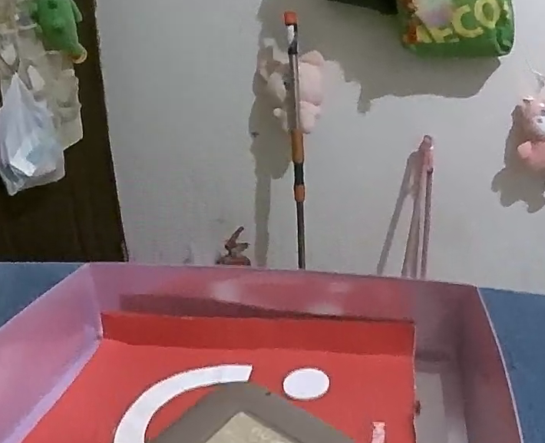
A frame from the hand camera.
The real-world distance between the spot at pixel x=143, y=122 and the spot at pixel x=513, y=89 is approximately 119.6 cm.
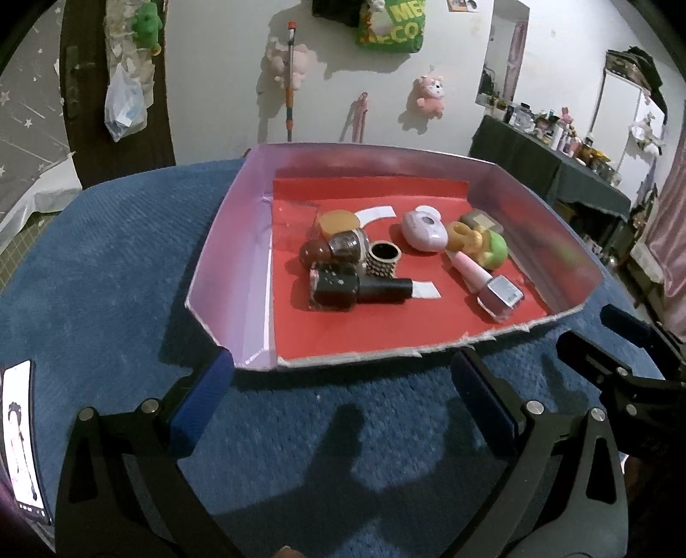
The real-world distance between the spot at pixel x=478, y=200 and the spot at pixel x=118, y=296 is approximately 44.9 cm.
